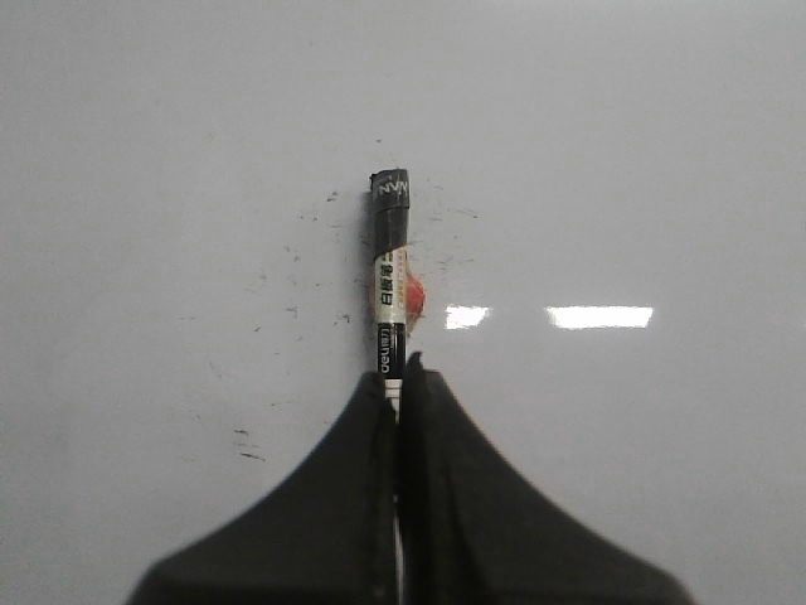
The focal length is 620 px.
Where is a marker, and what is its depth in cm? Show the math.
Pixel: (391, 183)
Edges: (375, 289), (406, 288)
Span in pixels = √((406 − 375)² + (289 − 288)²) = 31 px
Real span ≈ 1.6 cm
Distance = focal length × real span / span in pixels = 620 × 1.6 / 31 = 32.0 cm
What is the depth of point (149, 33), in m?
0.358
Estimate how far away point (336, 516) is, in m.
0.070
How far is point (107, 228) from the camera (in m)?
0.342
